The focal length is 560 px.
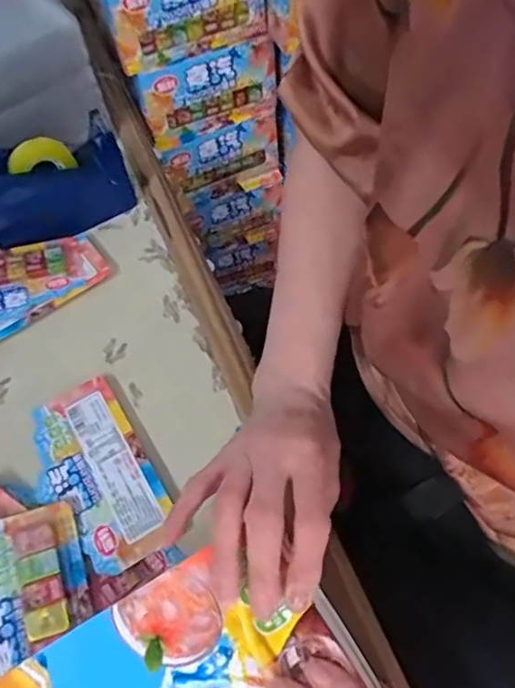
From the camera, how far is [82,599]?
36.5 cm

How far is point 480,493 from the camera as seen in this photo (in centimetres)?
33.1

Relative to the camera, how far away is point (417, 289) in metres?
0.260

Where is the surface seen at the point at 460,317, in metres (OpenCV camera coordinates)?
(0.084, -0.011, 0.234)

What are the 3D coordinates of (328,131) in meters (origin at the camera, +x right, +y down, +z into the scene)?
(0.044, -0.134, 0.355)

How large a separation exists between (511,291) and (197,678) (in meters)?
0.221

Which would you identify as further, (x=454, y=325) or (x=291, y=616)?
(x=291, y=616)

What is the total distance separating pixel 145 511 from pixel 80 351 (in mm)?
157

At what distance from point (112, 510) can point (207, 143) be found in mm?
440

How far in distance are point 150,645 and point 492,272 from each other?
226mm

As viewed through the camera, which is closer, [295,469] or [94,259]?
[295,469]

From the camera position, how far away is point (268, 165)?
718 mm

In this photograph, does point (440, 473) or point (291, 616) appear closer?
point (291, 616)

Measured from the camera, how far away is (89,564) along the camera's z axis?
1.239ft

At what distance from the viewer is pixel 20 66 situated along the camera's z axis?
18.99 inches

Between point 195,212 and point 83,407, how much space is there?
0.357 m

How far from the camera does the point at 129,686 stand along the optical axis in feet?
0.837

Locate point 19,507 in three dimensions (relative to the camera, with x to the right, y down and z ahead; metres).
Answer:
(-0.170, 0.116, 0.394)

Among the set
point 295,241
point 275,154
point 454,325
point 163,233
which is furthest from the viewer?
point 275,154

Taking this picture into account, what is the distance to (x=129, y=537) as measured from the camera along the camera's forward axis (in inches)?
15.08

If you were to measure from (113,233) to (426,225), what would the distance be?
374 millimetres

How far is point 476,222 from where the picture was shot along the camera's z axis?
0.715 ft

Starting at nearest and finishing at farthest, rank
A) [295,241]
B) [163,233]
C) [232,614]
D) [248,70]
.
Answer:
[232,614], [295,241], [163,233], [248,70]
